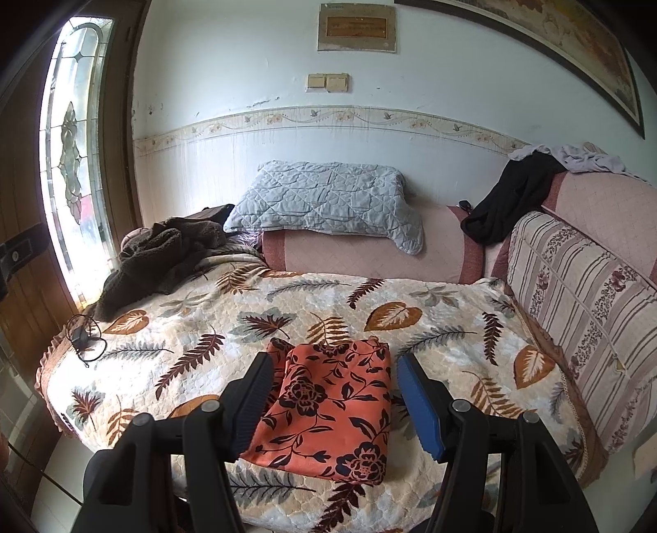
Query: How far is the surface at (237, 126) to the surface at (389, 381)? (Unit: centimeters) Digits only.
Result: 111.5
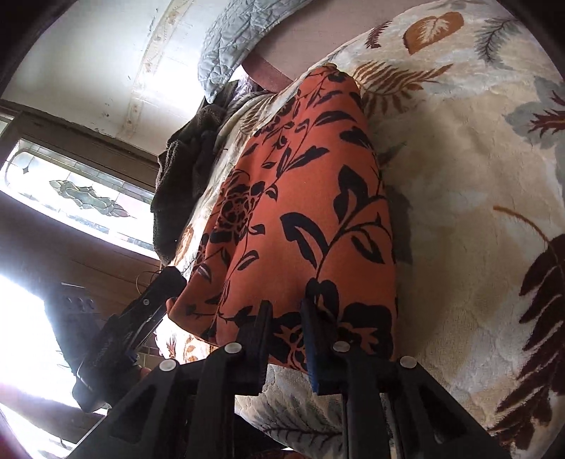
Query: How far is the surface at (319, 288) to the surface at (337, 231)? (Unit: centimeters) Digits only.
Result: 3.0
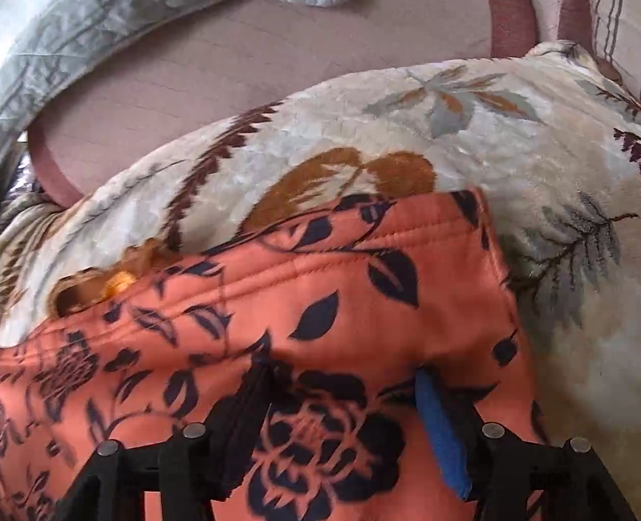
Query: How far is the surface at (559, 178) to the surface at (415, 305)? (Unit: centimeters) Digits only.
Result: 14.9
